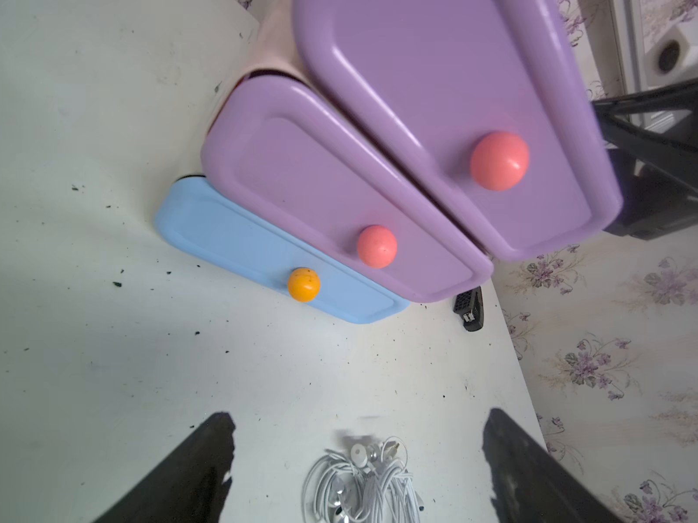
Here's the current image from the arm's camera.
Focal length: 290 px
Identify the red knob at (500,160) and give its position relative to the camera as x, y, z in centimeters, using the axes x right, y down, z forward. -> (6.1, -3.9, 12.6)
